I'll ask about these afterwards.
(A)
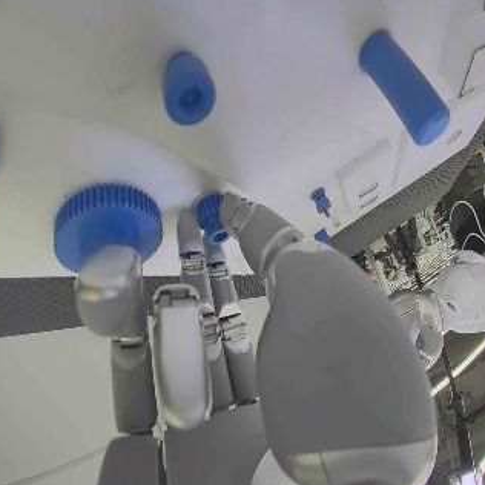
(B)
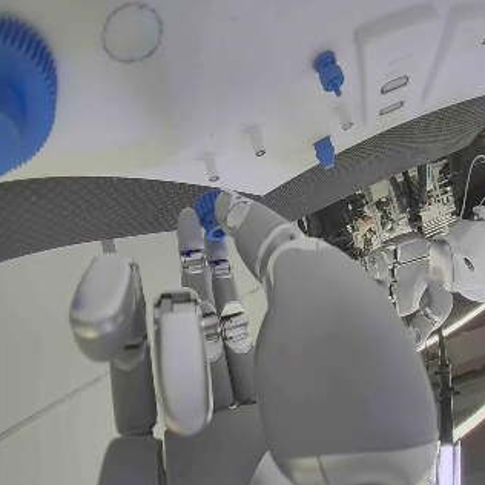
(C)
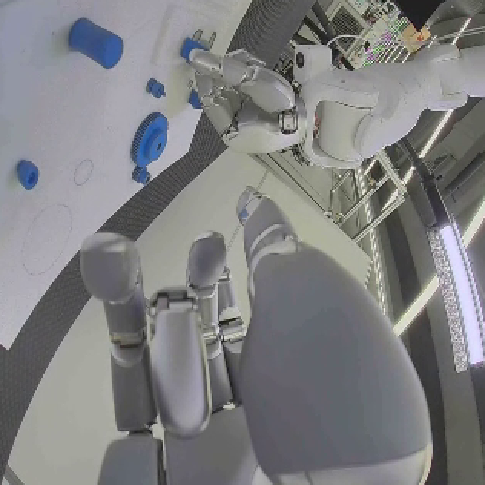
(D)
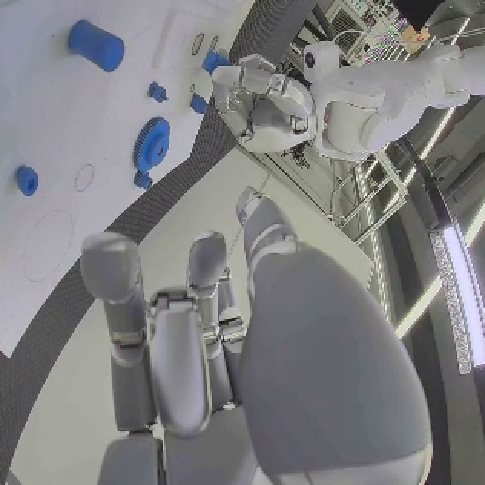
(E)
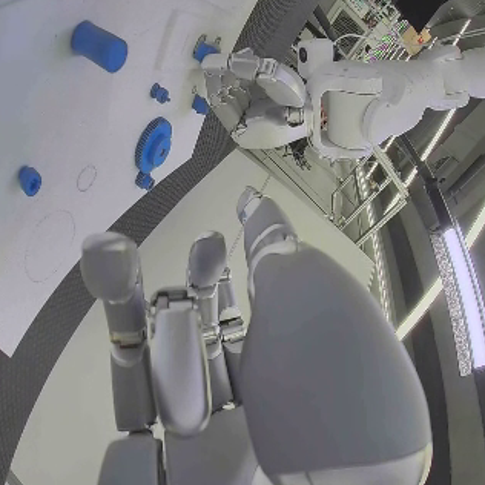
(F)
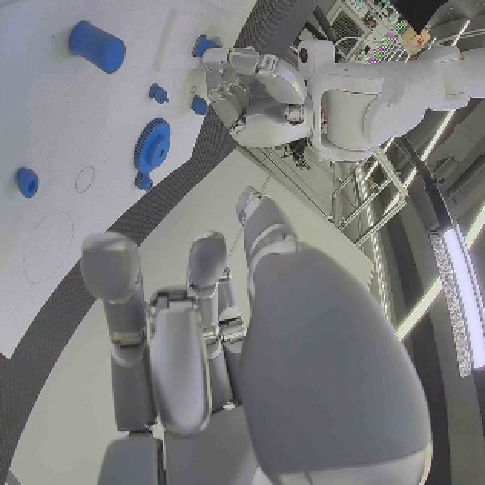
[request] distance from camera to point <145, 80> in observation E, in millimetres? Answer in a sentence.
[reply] Point <145, 80> in observation E lies at roughly 185 mm from the camera.
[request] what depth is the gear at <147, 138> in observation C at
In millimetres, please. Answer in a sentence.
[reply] The gear at <147, 138> in observation C sits 249 mm from the camera.
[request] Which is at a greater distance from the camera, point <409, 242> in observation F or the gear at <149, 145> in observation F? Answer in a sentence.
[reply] Of point <409, 242> in observation F and the gear at <149, 145> in observation F, the more remote from the camera is point <409, 242> in observation F.
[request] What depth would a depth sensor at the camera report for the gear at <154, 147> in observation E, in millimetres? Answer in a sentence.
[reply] In camera coordinates, the gear at <154, 147> in observation E has a depth of 253 mm.
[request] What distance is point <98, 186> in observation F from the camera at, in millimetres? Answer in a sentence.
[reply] Point <98, 186> in observation F is at a depth of 207 mm.
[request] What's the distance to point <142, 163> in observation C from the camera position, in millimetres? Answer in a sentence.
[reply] Point <142, 163> in observation C sits 264 mm from the camera.
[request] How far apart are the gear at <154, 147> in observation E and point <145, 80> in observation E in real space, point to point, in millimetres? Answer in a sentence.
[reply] In the real scene, the gear at <154, 147> in observation E and point <145, 80> in observation E are separated by 78 mm, point to point.
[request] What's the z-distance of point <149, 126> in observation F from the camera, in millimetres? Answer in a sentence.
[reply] The camera is separated from point <149, 126> in observation F by 237 mm.
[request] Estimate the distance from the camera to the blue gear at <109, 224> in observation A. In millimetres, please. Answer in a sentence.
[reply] The camera is separated from the blue gear at <109, 224> in observation A by 96 mm.
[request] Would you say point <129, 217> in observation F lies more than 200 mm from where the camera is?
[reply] yep
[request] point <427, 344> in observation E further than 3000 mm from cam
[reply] nope
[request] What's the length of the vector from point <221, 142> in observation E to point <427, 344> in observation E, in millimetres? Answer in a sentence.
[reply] The distance of point <221, 142> in observation E from point <427, 344> in observation E is about 2700 mm.
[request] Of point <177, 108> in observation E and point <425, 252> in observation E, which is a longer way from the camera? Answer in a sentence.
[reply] Seen from the camera, of point <177, 108> in observation E and point <425, 252> in observation E the further one is point <425, 252> in observation E.
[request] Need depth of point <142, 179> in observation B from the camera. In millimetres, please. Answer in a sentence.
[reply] Relative to the camera, point <142, 179> in observation B sits at a depth of 169 mm.
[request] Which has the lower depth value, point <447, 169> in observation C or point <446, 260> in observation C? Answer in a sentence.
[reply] The nearer to the camera, of point <447, 169> in observation C and point <446, 260> in observation C, is point <446, 260> in observation C.
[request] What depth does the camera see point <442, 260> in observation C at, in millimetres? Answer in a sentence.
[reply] From the look of it, point <442, 260> in observation C is 458 mm from the camera.
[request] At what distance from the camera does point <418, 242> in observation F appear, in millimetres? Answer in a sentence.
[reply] The camera's distance to point <418, 242> in observation F comes out to 2052 mm.
